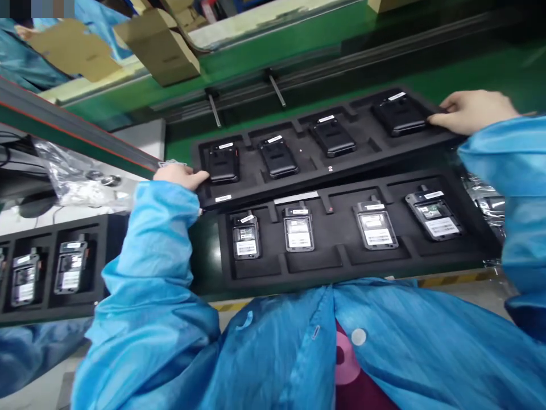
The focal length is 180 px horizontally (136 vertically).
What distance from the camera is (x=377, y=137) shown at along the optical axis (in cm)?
30.7

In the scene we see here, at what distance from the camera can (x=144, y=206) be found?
27.9 cm

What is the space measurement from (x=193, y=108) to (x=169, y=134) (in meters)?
0.20

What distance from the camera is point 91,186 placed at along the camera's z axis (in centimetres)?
57.6

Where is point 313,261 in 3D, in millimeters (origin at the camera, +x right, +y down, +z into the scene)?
(81, 145, 341)

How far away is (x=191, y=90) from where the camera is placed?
827mm

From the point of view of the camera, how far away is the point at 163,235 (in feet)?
0.91

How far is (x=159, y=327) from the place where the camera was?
19.5 cm

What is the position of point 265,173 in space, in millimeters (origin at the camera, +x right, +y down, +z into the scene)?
(-13, -83, 360)

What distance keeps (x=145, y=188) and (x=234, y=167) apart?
156mm

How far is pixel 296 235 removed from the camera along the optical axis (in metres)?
0.36

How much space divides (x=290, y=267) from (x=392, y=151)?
0.33 m

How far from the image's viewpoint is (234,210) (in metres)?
0.41

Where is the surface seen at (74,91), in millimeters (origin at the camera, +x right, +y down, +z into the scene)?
(-1114, -847, 1092)

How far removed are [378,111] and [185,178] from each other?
0.41 meters

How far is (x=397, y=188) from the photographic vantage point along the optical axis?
0.34 metres

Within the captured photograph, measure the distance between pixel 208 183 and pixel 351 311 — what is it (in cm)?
35.6
